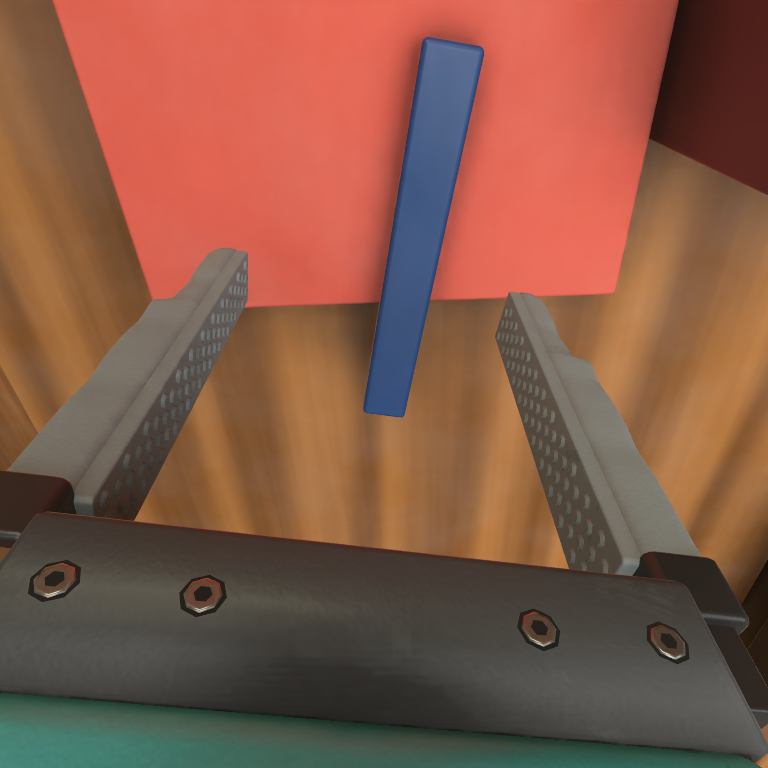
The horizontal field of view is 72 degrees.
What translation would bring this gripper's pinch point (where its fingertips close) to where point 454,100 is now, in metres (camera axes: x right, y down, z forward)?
(0.025, -0.065, 0.005)

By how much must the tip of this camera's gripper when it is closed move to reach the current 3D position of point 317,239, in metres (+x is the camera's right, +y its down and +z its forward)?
(-0.025, -0.030, 0.045)

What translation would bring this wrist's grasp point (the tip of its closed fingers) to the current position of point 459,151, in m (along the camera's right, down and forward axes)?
(0.028, -0.052, 0.014)

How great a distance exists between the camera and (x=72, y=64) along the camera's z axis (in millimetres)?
196

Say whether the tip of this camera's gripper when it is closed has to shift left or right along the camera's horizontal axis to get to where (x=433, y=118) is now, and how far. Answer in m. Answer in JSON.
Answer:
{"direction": "right", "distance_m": 0.019}

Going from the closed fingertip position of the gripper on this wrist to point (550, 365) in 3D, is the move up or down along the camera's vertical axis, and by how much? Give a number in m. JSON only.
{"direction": "down", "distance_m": 0.023}

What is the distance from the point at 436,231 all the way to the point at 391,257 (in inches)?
0.77

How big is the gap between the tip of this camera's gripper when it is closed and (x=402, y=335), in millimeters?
57

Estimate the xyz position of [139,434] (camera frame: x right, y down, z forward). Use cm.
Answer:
(-4.2, 0.9, 9.1)

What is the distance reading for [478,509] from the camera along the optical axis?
0.331m

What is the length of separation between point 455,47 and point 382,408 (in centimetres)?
14.3

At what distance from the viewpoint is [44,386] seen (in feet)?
0.928

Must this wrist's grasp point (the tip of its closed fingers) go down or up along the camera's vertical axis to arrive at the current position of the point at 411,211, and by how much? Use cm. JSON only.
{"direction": "up", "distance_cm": 3.5}

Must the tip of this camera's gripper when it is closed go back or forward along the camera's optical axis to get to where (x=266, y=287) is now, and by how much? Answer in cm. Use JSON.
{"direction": "forward", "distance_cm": 5.7}

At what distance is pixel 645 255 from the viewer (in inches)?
9.23

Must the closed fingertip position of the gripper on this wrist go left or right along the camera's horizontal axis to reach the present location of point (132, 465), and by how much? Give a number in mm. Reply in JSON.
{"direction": "left", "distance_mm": 40}

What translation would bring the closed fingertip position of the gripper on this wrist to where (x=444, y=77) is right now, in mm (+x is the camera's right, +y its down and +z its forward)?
(21, -70, 1)

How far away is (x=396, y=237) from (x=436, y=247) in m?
0.016

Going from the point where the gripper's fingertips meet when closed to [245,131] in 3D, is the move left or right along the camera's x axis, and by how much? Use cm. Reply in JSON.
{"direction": "left", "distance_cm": 4.8}

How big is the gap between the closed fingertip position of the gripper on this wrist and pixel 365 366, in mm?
107
